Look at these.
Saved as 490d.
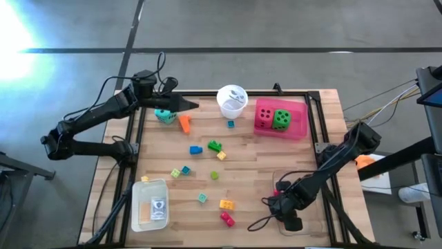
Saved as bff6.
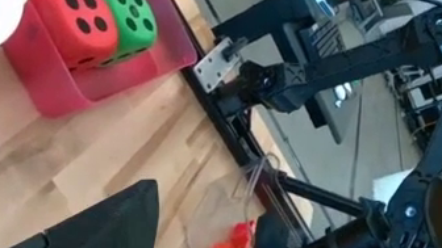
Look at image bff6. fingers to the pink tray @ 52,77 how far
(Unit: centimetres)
37.0 cm
